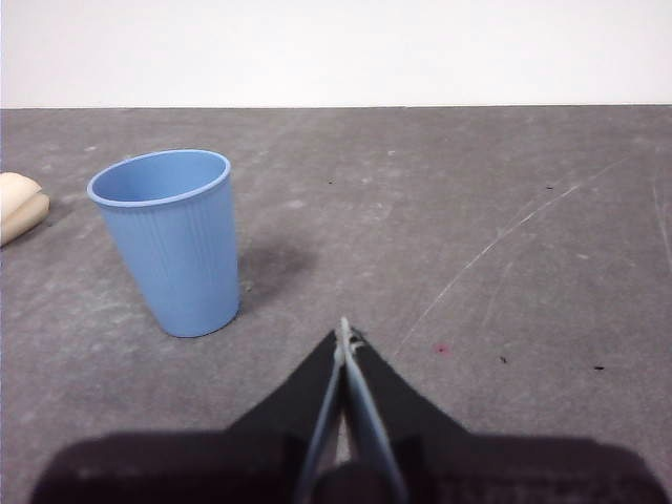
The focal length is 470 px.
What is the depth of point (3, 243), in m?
0.439
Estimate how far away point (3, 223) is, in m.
0.432
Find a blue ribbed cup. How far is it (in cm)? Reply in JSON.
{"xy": [164, 204], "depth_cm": 25.8}
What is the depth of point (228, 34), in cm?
72.6
